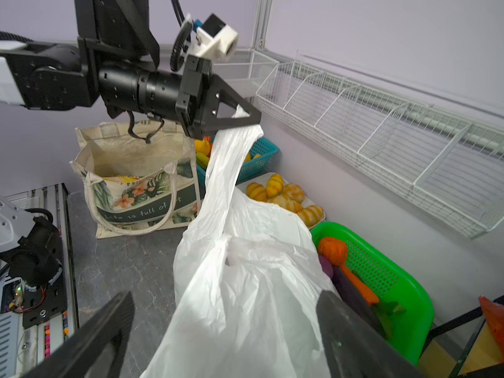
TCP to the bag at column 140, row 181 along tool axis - 0.34 metres
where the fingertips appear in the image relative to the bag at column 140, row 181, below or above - below
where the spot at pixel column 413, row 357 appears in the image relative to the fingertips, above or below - below
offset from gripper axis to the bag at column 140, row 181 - 0.17 metres to the left, 0.11 metres down
